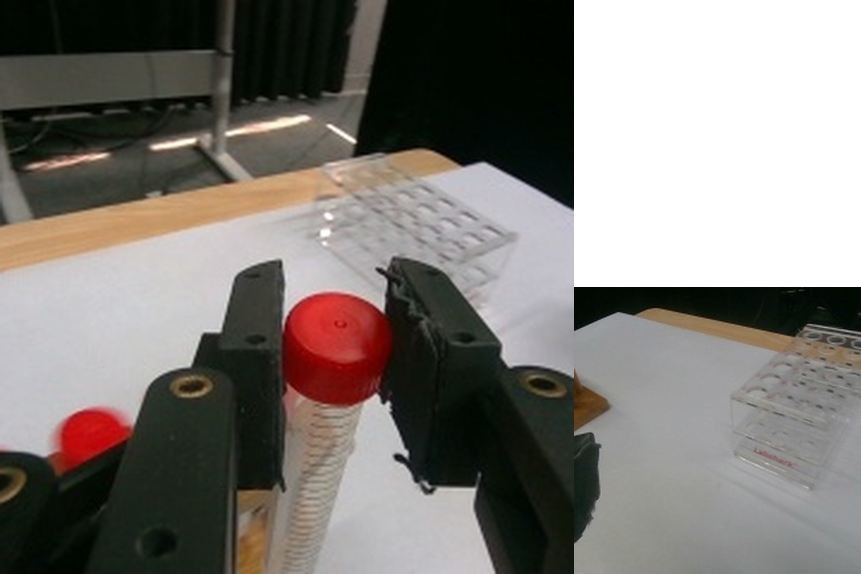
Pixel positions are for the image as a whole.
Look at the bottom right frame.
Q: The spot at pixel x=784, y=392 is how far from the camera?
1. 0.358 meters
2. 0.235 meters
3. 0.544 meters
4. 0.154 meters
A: 2
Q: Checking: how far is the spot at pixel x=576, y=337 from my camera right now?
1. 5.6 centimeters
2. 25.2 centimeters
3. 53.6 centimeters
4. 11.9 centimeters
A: 3
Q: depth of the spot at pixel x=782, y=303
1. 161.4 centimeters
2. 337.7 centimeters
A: 1
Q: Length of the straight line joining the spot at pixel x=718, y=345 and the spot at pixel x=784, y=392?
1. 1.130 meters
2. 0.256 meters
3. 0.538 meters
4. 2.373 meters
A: 2
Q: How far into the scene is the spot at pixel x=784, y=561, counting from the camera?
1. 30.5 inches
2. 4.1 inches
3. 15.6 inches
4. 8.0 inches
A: 4
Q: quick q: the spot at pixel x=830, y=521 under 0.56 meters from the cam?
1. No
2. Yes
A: 2
